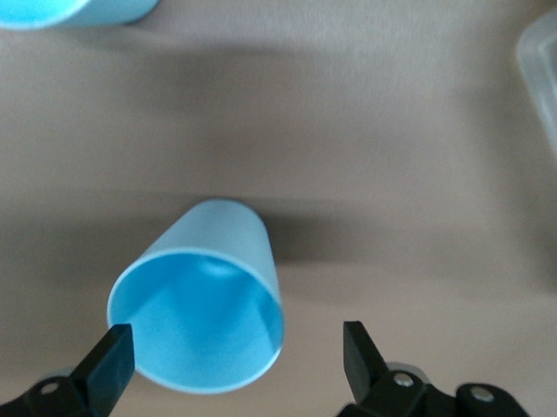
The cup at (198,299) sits 6 centimetres from the gripper's fingertips.
